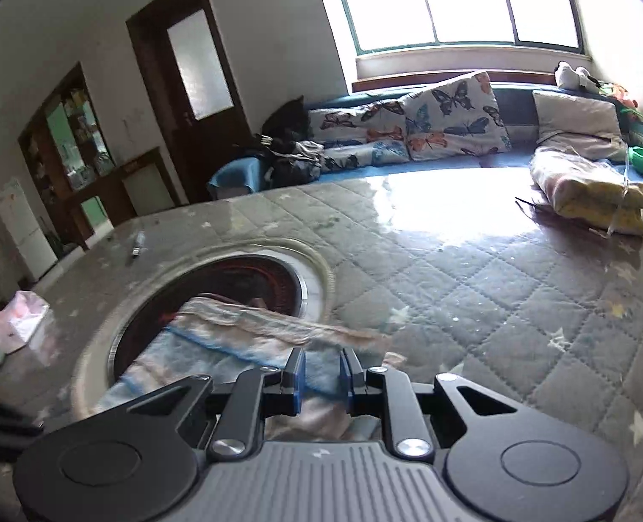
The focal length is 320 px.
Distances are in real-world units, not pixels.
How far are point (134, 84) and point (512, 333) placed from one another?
10.066 ft

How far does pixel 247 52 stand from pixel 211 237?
6.458ft

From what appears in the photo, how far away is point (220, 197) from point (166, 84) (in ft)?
5.633

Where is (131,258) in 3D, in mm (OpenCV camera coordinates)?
(-356, -9, 515)

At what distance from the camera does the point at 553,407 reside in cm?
13.6

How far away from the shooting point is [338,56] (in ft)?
5.610

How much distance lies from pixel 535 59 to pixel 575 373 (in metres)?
2.695

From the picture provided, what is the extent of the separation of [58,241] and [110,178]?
2.675 metres

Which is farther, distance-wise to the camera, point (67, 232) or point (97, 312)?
point (67, 232)

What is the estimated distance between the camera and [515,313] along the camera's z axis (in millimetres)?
207

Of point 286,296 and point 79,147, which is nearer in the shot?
point 286,296

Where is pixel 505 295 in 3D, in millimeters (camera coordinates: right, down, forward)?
(150, 26, 225)

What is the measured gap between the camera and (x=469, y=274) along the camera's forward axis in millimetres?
259

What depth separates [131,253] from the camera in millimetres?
537

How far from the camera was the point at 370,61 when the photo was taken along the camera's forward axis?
83.99 inches

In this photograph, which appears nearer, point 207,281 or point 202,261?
point 207,281

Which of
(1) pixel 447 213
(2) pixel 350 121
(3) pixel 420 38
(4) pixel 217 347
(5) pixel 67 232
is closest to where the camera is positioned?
(4) pixel 217 347

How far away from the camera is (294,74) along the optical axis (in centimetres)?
183.9

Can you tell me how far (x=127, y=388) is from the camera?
207 mm

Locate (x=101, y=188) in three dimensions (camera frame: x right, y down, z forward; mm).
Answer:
(-1836, -637, 2126)

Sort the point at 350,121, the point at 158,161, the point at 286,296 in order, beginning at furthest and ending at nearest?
the point at 158,161
the point at 350,121
the point at 286,296

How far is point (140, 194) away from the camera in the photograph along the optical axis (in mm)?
2742

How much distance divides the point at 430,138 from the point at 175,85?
2.208 metres
